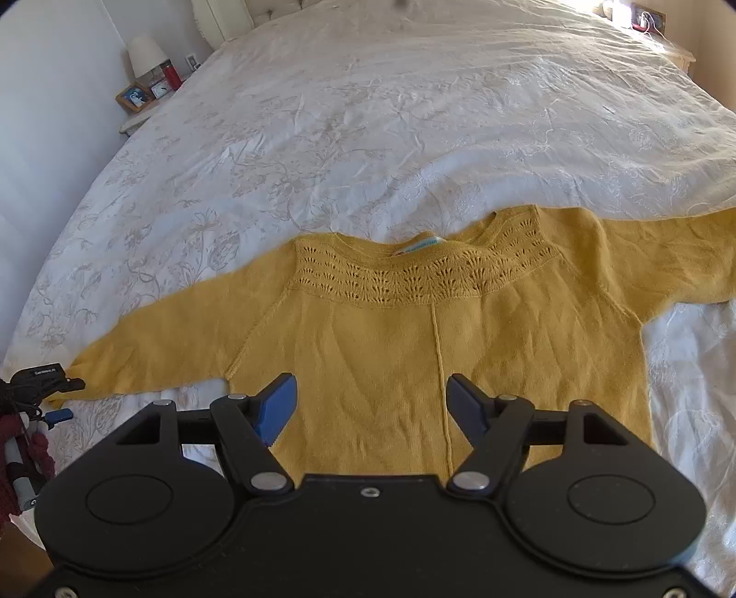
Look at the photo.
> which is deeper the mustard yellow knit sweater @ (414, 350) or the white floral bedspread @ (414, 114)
white floral bedspread
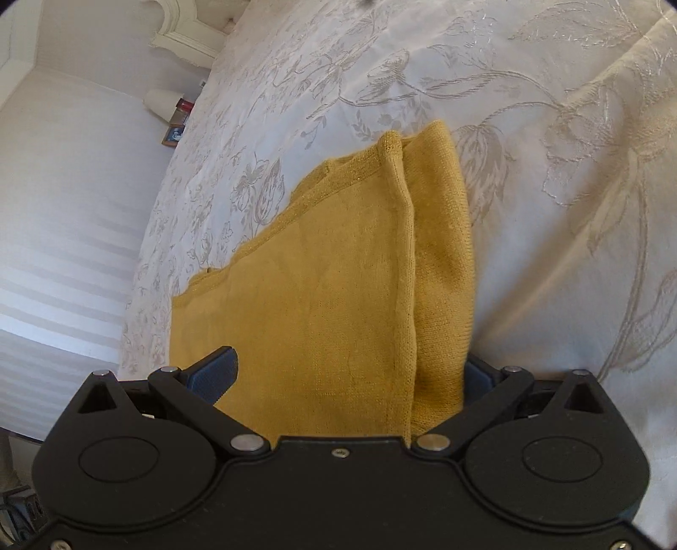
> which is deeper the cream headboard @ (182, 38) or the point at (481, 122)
cream headboard @ (182, 38)
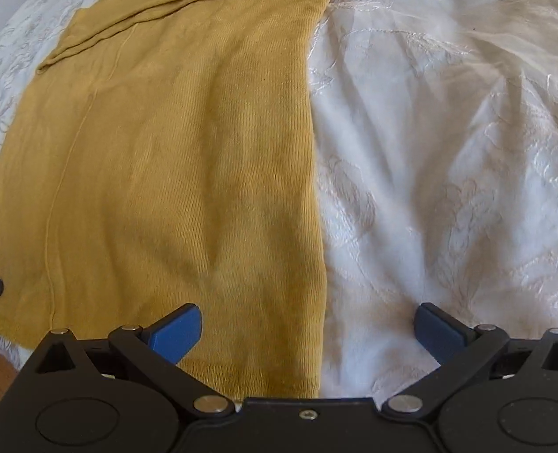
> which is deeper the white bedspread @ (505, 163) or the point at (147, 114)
point at (147, 114)
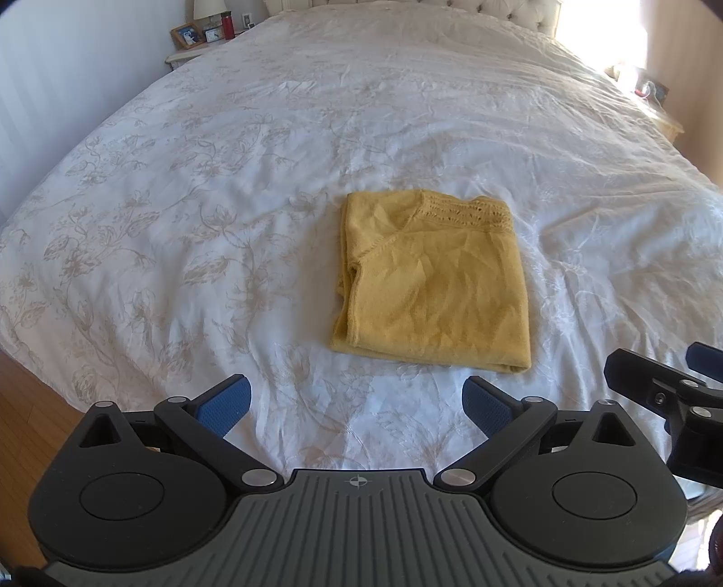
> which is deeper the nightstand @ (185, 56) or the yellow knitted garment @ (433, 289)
nightstand
